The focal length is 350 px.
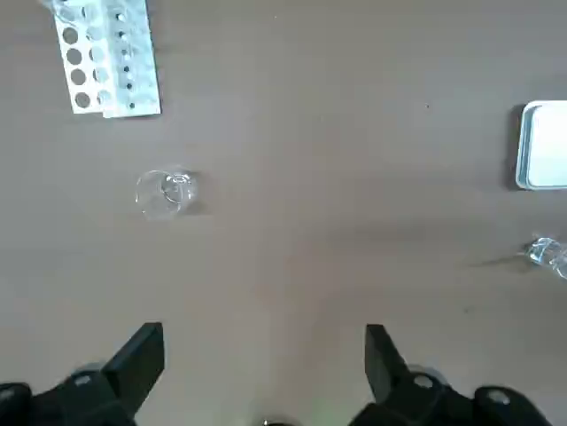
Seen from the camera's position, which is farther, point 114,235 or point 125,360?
point 114,235

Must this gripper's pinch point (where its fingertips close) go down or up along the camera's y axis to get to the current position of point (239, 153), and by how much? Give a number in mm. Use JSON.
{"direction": "up", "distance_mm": 167}

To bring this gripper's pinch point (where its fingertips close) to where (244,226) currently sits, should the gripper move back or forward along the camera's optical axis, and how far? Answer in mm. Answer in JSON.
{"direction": "forward", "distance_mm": 486}

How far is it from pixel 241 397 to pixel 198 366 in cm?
11.3

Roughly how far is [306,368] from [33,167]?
64.8cm

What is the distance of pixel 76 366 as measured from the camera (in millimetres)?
701

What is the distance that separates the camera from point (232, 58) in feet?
1.920

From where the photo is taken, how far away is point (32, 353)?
0.697m

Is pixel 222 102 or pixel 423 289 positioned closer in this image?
pixel 222 102

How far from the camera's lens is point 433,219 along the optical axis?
2.088ft

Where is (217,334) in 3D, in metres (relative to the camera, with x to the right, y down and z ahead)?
(-0.135, 0.232, 0.685)

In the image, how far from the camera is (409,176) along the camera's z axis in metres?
0.621

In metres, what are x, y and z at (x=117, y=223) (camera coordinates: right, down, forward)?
(-0.315, 0.010, 0.643)

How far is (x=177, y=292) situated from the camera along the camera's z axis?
0.668 metres

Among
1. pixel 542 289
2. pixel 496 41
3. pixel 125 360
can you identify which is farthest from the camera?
pixel 542 289

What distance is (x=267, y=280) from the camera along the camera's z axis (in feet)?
2.173

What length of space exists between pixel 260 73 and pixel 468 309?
593 mm

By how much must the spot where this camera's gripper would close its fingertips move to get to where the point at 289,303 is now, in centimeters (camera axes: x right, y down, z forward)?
(1.7, 11.5, 51.4)

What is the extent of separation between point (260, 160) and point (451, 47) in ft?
1.241

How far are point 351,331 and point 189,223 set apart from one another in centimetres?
38.0

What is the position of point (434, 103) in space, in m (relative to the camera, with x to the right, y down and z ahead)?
(0.261, -0.200, 0.596)

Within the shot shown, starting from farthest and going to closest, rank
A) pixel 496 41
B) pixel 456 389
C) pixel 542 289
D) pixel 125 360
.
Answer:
pixel 456 389, pixel 542 289, pixel 496 41, pixel 125 360

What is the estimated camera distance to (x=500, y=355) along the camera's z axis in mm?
690

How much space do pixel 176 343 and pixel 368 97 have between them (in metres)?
0.596

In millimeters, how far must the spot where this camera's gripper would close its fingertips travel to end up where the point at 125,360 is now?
64

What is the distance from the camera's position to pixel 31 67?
591mm
